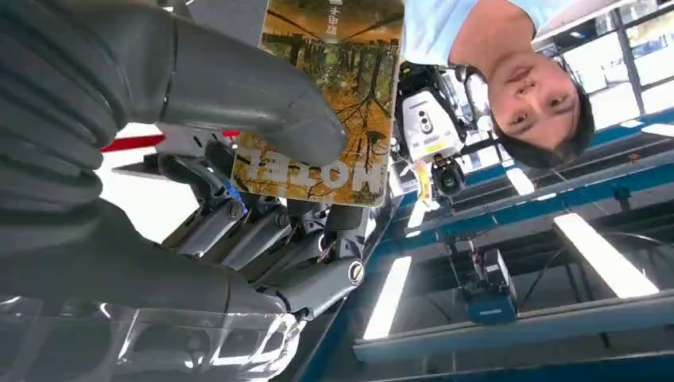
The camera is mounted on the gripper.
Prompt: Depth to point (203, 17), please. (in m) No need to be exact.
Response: roughly 2.34 metres

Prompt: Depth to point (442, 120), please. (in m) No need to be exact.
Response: roughly 1.86 metres

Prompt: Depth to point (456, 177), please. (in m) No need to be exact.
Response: roughly 1.99 metres

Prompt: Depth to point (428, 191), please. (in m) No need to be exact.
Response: roughly 1.98 metres

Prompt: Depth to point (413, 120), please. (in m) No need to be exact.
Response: roughly 1.91 metres

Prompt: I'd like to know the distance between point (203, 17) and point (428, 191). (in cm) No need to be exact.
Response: roughly 191 centimetres

